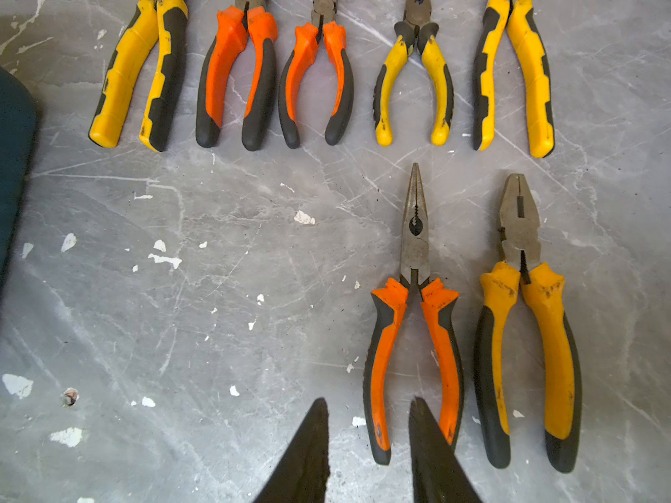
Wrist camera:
How far does the hand need to go straight ahead to be even with the yellow-and-black pliers at pixel (135, 44)?
Answer:
7.8 in
Quick one: lateral offset from the jaws to the yellow-and-black pliers at pixel (135, 44)?
Answer:
left 7.1 in
